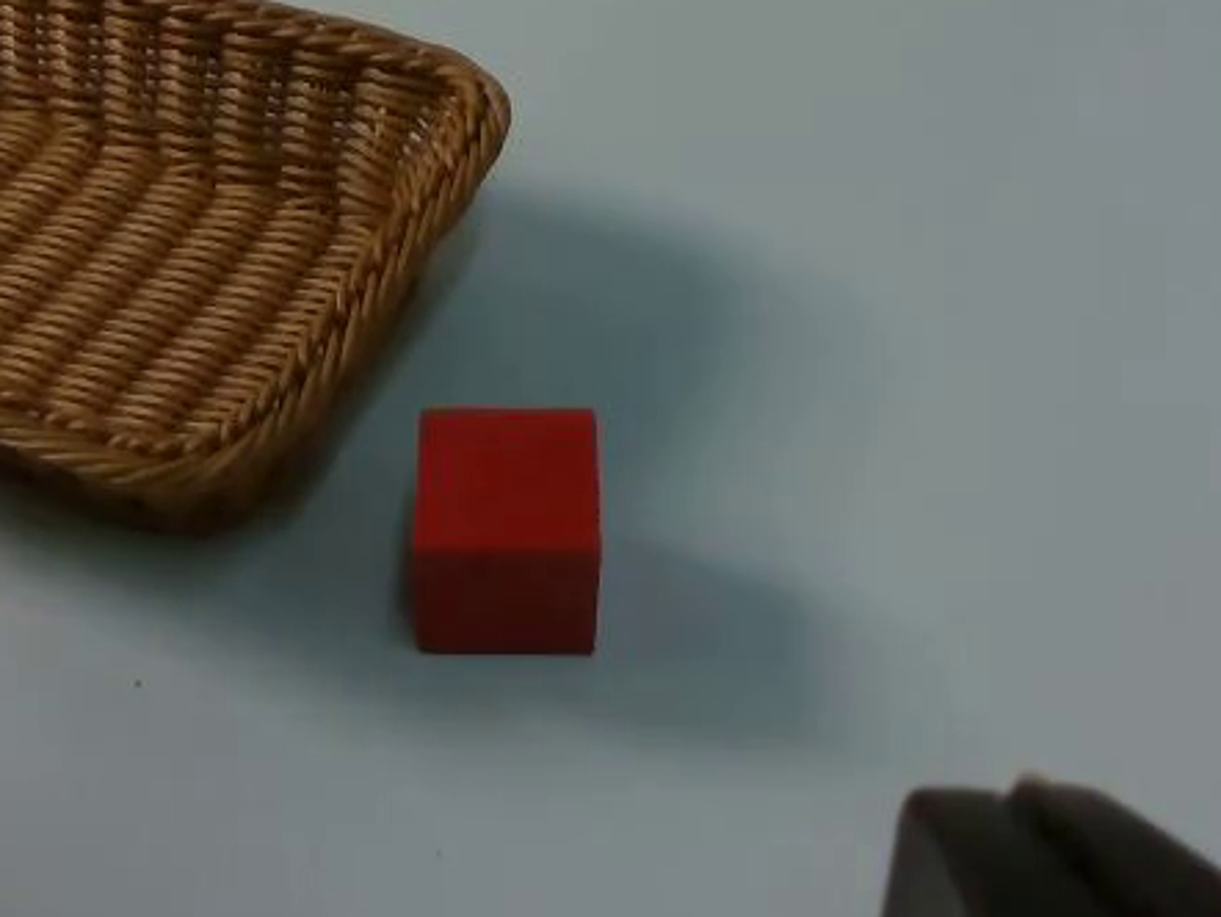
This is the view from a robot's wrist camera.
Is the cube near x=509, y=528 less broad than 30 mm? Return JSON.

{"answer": false}

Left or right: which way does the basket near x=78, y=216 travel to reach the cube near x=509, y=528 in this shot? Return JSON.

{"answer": "right"}

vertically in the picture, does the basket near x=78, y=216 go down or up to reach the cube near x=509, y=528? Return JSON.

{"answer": "down"}

